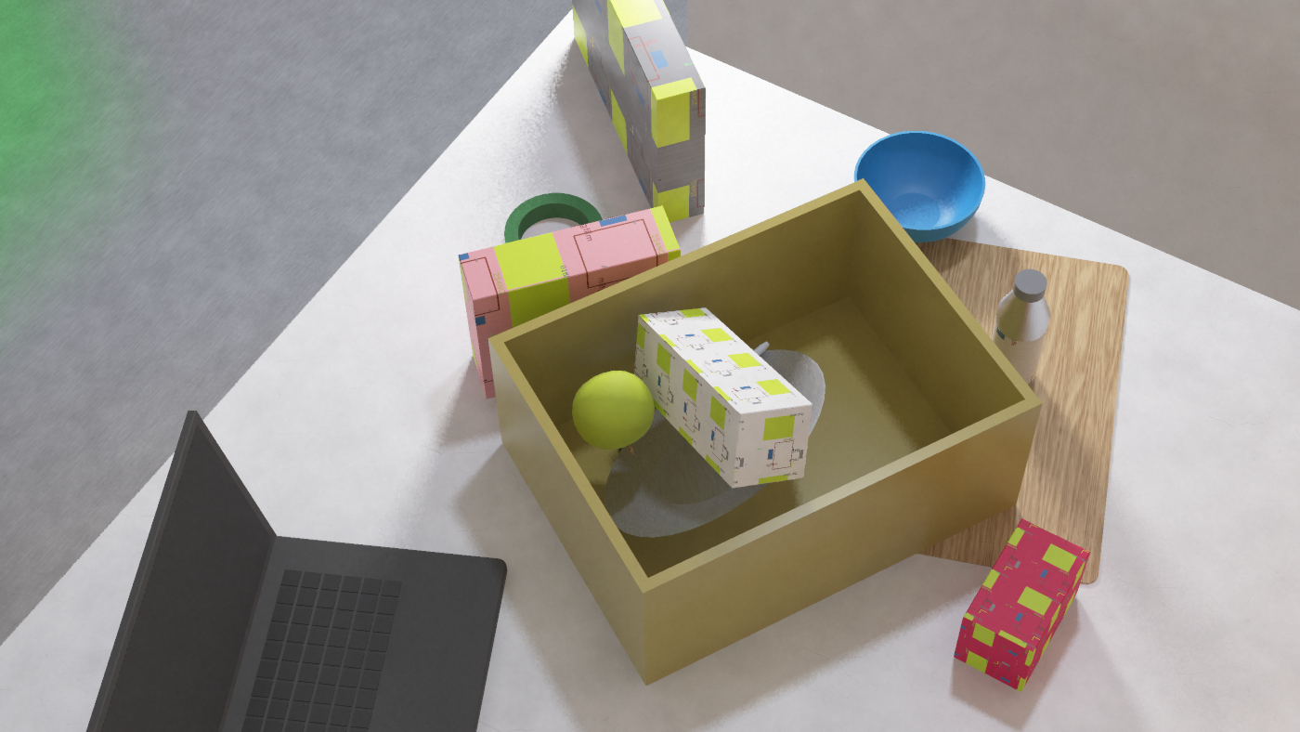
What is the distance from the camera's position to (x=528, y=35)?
3.578 metres

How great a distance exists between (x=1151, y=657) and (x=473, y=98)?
2005 millimetres

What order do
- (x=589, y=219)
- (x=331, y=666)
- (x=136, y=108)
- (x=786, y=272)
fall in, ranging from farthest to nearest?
(x=136, y=108) → (x=589, y=219) → (x=786, y=272) → (x=331, y=666)

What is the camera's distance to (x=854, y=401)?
6.406ft

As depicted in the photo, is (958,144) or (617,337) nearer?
(617,337)

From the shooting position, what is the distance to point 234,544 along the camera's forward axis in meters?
1.774

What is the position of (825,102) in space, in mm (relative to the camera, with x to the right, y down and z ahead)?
(231, -347, 2604)

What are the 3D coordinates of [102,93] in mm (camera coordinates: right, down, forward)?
(-972, -484, 3509)

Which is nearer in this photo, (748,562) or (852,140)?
(748,562)

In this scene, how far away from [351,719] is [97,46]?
2.160 m

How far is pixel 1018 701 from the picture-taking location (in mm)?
1766

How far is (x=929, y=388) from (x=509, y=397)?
42.0cm

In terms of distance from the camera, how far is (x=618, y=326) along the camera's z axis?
1.865m

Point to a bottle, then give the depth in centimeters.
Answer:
(1023, 323), 186.7 centimeters

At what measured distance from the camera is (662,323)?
5.954 ft

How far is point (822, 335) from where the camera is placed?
2.000 meters

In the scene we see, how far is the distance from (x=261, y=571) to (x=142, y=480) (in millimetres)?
1271

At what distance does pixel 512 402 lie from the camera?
1.813m
